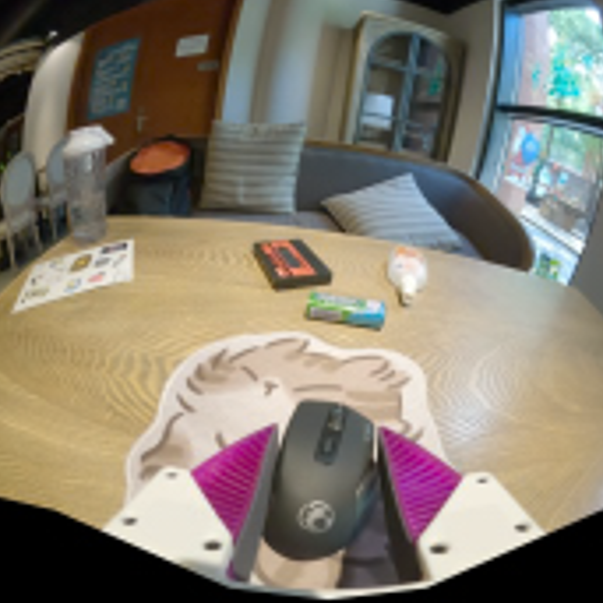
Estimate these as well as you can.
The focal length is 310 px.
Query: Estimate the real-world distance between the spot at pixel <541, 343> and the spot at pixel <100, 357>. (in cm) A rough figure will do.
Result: 55
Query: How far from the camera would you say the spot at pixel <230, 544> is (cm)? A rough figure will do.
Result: 6
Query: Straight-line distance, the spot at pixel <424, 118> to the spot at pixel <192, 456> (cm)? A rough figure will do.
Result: 272
